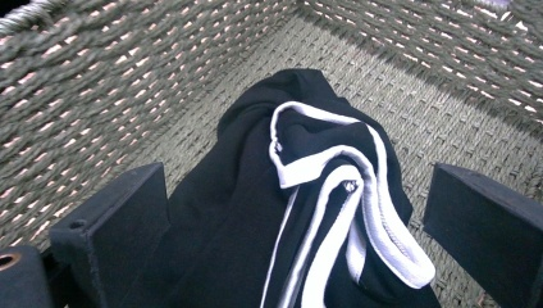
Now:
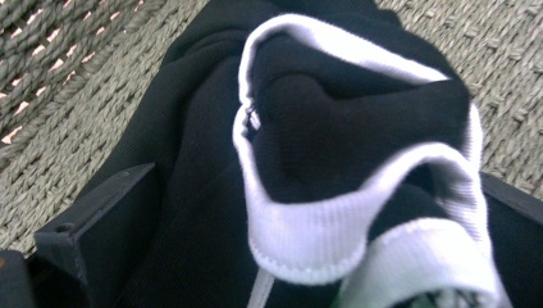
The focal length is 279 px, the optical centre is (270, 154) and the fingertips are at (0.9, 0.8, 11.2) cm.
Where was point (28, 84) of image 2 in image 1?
[143, 128]
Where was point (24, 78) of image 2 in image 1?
[142, 125]
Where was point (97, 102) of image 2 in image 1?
[176, 140]
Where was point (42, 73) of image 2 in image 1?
[150, 123]
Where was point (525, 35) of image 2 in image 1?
[421, 112]
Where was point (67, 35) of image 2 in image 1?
[168, 103]
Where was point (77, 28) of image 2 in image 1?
[173, 99]
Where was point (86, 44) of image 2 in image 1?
[174, 107]
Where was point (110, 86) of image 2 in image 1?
[185, 132]
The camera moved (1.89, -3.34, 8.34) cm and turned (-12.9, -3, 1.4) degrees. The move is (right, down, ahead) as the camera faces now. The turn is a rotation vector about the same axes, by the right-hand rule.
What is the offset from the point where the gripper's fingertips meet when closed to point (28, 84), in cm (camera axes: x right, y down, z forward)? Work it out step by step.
In image 1: (143, 128)
Lens distortion: small
Corrected for the turn = (143, 128) rotated by (12.9, 3, -1.4) degrees = (154, 67)
Shift in x = 154 − 28 = 126 px
Pixels from centre = 154 − 270 = -116 px
Depth = (focal length × move right − pixels from centre × move ahead) / shift = (279 × 1.89 − (-116) × 8.34) / 126 = (527.31 − (-967.44)) / 126 = 1494.75 / 126 = 11.9 cm
Right of the camera = (x − centre x) × depth / focal length = (28 − 270) × 11.9 / 279 = -10.3 cm
Down from the camera = (y − centre y) × depth / focal length = (84 − 154) × 11.9 / 279 = -3.0 cm
Offset = (right, down, depth) − fingertips = (-10.3, -3.0, 11.9) − (0.9, 0.8, 11.2) = (-11.2, -3.8, 0.7) cm
Between the fingers? no
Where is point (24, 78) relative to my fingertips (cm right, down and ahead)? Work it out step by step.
In image 1: (142, 125)
Lens distortion: small
Corrected for the turn = (142, 125) rotated by (12.9, 3, -1.4) degrees = (152, 63)
Shift in x = 152 − 24 = 128 px
Pixels from centre = 152 − 270 = -118 px
Depth = (focal length × move right − pixels from centre × move ahead) / shift = (279 × 1.89 − (-118) × 8.34) / 128 = (527.31 − (-984.12)) / 128 = 1511.43 / 128 = 11.8 cm
Right of the camera = (x − centre x) × depth / focal length = (24 − 270) × 11.8 / 279 = -10.4 cm
Down from the camera = (y − centre y) × depth / focal length = (78 − 154) × 11.8 / 279 = -3.2 cm
Offset = (right, down, depth) − fingertips = (-10.4, -3.2, 11.8) − (0.9, 0.8, 11.2) = (-11.3, -4.0, 0.6) cm
Between the fingers? no
